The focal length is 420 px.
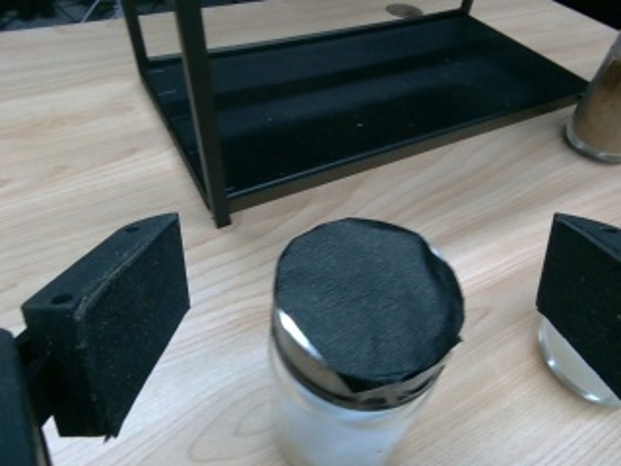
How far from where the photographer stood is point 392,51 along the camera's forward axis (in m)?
0.428

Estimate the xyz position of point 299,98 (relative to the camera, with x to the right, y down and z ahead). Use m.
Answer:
(-0.008, -0.114, 0.357)

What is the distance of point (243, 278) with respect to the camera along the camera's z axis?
249 millimetres

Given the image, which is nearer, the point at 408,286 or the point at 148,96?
the point at 408,286

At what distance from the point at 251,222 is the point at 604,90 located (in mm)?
286

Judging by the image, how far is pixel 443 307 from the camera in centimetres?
11.5

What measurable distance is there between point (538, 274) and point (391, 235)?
0.584 ft

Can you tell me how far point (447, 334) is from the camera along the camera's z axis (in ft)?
0.359

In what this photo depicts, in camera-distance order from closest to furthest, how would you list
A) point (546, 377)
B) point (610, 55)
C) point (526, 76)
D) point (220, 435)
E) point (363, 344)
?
1. point (363, 344)
2. point (220, 435)
3. point (546, 377)
4. point (610, 55)
5. point (526, 76)

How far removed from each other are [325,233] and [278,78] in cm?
28.4

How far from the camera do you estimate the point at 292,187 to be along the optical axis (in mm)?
290

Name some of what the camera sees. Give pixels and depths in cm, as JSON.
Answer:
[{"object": "black-lidded jar", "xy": [365, 340], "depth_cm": 10.8}]

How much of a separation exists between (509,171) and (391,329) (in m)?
0.268

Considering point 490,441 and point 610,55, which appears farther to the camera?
point 610,55

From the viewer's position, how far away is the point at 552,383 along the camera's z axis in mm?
213

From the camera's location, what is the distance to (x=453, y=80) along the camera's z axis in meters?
0.393

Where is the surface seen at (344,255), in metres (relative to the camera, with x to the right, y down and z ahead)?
(0.010, 0.007, 0.126)

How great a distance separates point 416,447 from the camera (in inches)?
7.48
